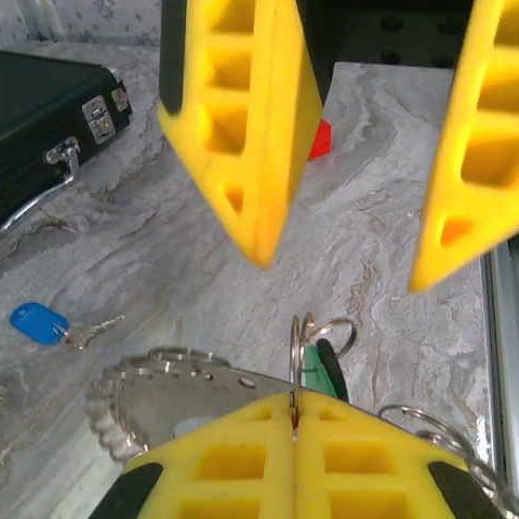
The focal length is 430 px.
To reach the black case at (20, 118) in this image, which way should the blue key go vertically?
up
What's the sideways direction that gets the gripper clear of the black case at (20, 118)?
right
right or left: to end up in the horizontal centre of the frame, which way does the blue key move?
right
